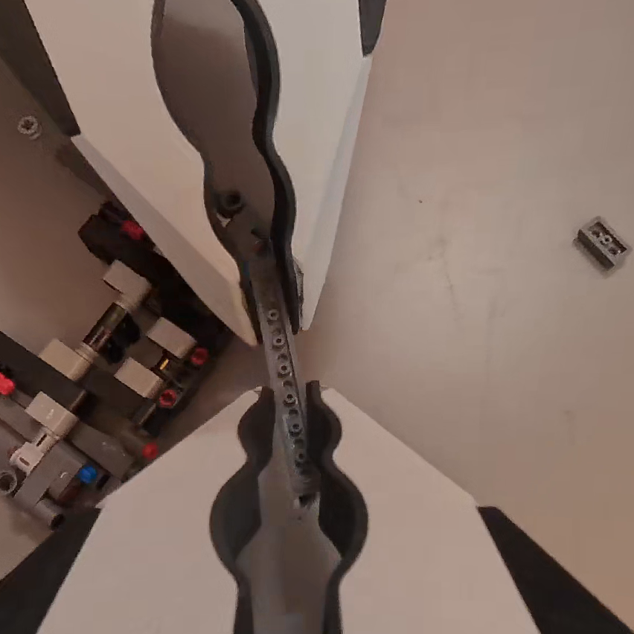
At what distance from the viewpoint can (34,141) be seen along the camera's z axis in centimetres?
23.8

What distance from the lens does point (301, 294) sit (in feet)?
0.52

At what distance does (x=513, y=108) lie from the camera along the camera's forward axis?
232 mm

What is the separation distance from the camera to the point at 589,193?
218 millimetres

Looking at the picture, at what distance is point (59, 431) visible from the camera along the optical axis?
175mm

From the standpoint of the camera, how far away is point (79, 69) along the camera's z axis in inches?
5.01

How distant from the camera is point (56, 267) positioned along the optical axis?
21.7 cm

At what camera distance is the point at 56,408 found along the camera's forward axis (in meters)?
0.18

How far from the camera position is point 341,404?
0.12 metres
